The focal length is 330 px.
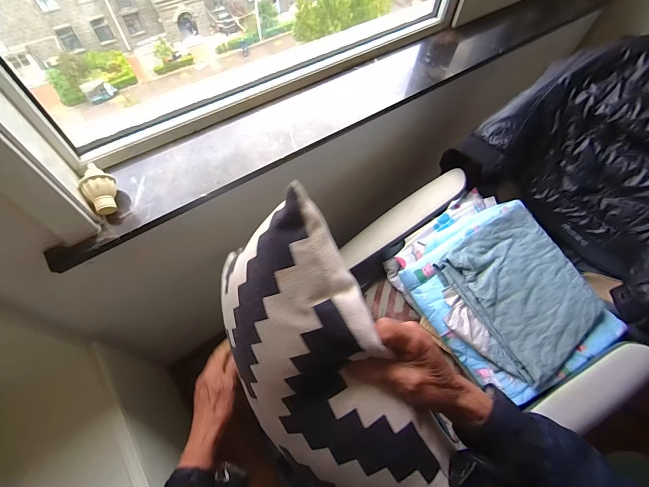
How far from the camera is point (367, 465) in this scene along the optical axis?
0.331m

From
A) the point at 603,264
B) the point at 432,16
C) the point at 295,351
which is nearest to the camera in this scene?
the point at 295,351

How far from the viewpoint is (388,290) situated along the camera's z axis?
3.070 ft

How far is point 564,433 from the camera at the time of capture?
1.135 ft

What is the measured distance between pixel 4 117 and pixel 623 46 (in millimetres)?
1188

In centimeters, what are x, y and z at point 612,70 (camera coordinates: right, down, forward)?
(65.8, -39.6, 74.5)

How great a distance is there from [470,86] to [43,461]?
1.472 meters

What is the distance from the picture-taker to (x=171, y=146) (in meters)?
0.726

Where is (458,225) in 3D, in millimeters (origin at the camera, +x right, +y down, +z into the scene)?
(365, -50, 888)

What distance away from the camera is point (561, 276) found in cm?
80.1

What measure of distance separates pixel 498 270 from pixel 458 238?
120 millimetres

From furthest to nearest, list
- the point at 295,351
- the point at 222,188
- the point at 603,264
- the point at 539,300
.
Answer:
the point at 603,264 → the point at 539,300 → the point at 222,188 → the point at 295,351

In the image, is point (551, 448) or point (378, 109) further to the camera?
point (378, 109)

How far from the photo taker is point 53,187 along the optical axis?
518 mm

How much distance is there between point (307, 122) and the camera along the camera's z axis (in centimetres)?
77.3

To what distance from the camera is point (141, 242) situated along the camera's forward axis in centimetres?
78.3

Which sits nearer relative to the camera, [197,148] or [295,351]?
[295,351]

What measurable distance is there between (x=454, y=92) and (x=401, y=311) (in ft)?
2.300

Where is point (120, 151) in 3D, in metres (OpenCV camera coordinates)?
(-0.430, -0.194, 0.686)

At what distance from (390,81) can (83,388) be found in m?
1.090

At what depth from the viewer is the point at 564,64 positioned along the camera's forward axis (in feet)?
2.552

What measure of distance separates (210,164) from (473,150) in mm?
673
